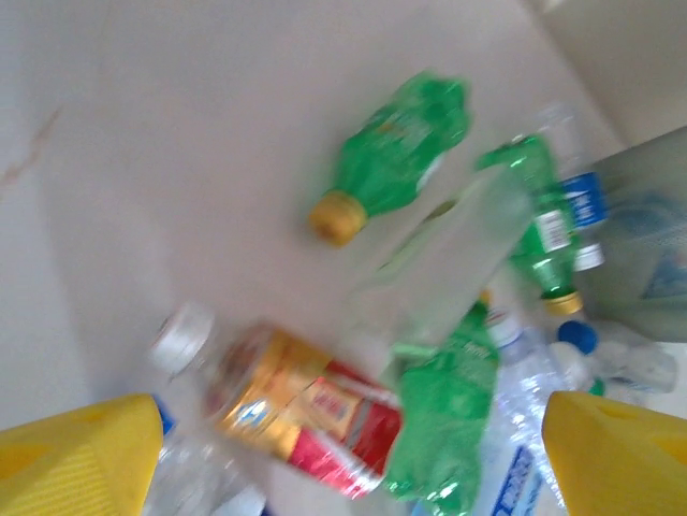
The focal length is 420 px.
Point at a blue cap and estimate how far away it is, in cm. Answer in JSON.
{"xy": [573, 332], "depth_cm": 38.3}
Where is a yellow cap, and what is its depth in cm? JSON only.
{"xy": [337, 217], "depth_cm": 24.5}
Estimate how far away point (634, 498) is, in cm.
6.6
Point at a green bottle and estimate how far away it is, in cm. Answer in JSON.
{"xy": [388, 161], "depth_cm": 25.8}
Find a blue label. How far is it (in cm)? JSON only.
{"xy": [583, 188], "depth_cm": 38.2}
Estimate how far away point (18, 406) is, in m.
0.182
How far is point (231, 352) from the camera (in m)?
0.211
